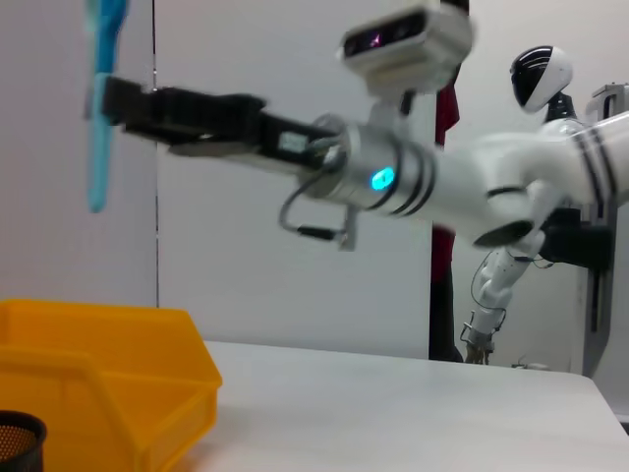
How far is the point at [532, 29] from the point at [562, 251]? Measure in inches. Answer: My estimate is 34.3 in.
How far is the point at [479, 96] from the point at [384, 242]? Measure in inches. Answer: My estimate is 64.4 in.
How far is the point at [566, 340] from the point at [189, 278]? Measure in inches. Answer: My estimate is 73.8 in.
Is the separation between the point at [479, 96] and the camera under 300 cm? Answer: yes
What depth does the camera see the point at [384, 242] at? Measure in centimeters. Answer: About 82.1 cm from the camera.
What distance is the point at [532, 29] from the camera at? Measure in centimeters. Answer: 222.8 cm or so.
